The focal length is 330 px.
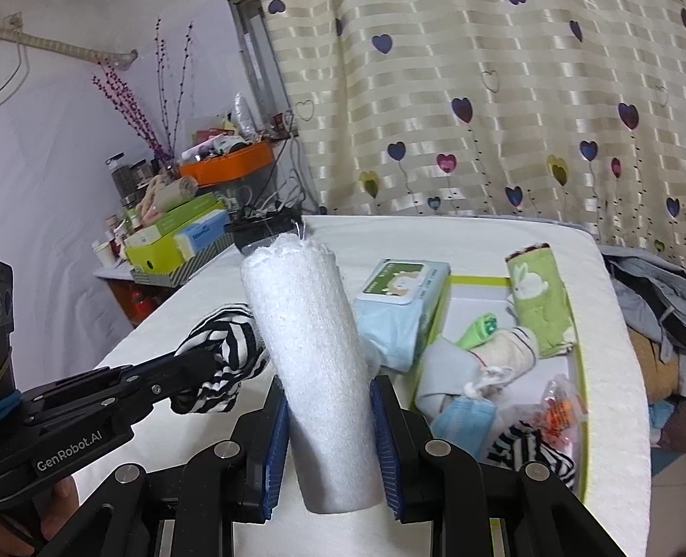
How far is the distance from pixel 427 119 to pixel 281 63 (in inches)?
14.63

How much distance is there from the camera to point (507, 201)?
2.294ft

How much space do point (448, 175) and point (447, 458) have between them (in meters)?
0.786

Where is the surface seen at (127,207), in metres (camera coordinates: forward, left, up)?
(1.051, 0.805, 0.282)

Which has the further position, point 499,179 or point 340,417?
point 499,179

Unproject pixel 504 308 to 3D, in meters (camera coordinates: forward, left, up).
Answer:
(0.373, -0.197, -0.033)

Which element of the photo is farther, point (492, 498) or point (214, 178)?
point (214, 178)

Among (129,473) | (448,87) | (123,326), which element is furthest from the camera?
(123,326)

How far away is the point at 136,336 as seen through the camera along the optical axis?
518 mm

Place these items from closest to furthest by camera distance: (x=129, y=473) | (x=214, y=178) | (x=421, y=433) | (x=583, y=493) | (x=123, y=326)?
(x=129, y=473) < (x=421, y=433) < (x=583, y=493) < (x=214, y=178) < (x=123, y=326)

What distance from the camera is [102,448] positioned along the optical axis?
9.2 cm

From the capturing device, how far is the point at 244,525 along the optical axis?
212 mm

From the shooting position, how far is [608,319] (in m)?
0.309

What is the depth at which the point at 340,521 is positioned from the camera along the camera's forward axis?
208 millimetres

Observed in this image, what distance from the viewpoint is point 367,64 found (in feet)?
2.162

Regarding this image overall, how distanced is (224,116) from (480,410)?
3.575ft

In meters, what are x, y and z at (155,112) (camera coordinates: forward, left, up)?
(0.981, 0.677, 0.629)

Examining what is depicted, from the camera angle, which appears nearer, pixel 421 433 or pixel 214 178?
pixel 421 433

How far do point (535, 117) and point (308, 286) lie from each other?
0.753 meters

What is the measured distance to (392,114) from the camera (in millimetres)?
714

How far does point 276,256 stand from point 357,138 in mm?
745

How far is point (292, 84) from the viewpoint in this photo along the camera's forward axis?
2.275 ft

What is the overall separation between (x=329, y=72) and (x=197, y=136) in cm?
49.8
